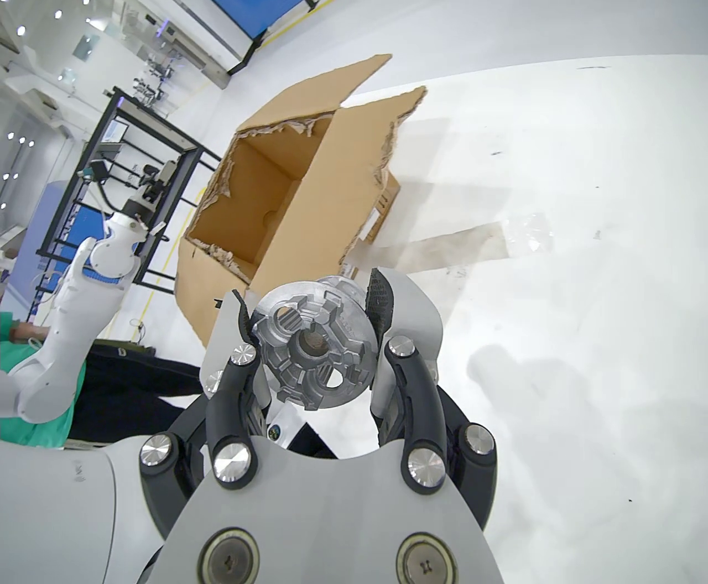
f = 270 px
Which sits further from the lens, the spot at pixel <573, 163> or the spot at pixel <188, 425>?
spot at pixel <573, 163>
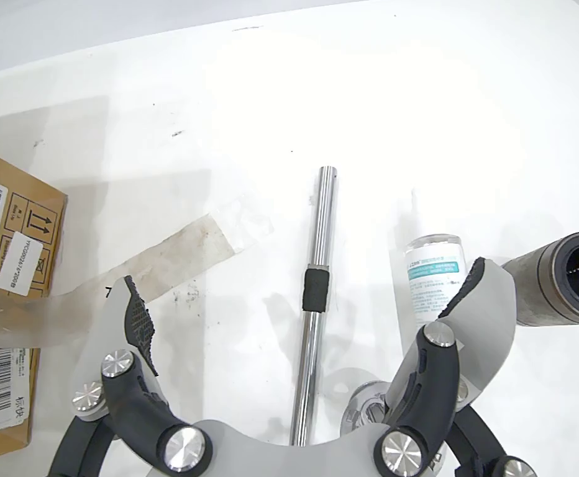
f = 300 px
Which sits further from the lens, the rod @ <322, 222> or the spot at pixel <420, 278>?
rod @ <322, 222>
